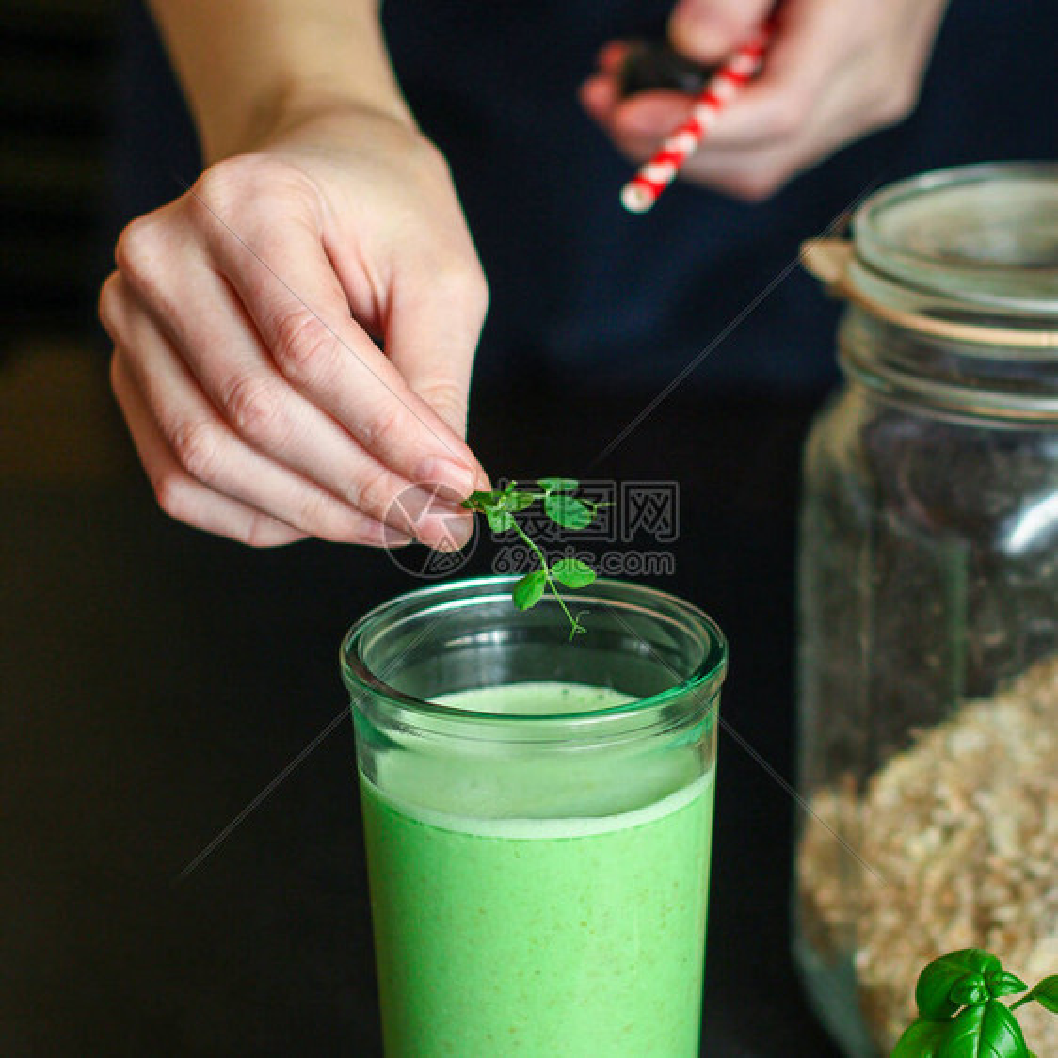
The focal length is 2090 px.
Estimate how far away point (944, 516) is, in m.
0.509
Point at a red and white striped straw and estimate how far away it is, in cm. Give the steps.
Location: (695, 125)
Opposite edges: (627, 209), (770, 27)
Span in pixels = √((770 − 627)² + (209 − 27)²) = 231 px
Physical span ≈ 6.0 cm
Depth = focal length × physical span / span in pixels = 2090 × 6.0 / 231 = 54.3 cm
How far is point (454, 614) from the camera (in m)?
0.437
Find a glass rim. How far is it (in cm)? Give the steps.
Location: (501, 590)
Opposite edges: (339, 650), (727, 650)
Span in pixels = 727 − 339 = 388 px
Physical span ≈ 7.7 cm
Depth = focal length × physical span / span in pixels = 2090 × 7.7 / 388 = 41.5 cm
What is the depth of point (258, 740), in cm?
59.6
